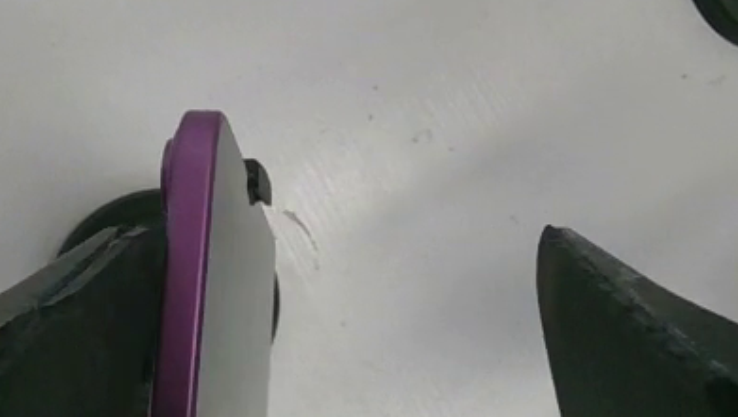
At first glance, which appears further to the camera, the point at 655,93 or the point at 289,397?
the point at 655,93

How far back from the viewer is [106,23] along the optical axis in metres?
0.410

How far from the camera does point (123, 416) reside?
131mm

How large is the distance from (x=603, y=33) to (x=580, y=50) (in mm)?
20

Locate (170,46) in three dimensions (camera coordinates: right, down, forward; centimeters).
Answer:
(-10.3, -8.4, 41.9)

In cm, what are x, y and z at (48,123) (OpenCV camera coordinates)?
(-15.9, -4.2, 39.9)

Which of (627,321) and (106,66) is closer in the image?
(627,321)

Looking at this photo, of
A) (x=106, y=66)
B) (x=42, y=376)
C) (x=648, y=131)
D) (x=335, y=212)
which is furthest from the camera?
(x=648, y=131)

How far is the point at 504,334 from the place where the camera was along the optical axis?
1.523 ft

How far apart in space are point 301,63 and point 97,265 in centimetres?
33.0

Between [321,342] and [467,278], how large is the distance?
8.9 cm

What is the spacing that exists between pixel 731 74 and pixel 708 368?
0.494 metres

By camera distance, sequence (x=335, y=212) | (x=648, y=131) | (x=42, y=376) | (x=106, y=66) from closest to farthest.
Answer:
(x=42, y=376) → (x=106, y=66) → (x=335, y=212) → (x=648, y=131)

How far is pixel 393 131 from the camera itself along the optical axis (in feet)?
1.484

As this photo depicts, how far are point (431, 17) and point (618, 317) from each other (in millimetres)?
378

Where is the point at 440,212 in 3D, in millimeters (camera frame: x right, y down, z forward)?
(39, 2, 457)

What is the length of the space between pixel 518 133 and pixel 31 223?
267mm

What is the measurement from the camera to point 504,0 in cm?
47.9

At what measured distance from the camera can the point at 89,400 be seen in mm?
116

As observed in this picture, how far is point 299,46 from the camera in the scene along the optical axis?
43.9cm

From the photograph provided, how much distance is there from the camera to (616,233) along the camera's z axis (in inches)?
19.32

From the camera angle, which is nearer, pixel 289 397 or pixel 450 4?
pixel 289 397

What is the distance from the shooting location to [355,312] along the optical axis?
0.439m
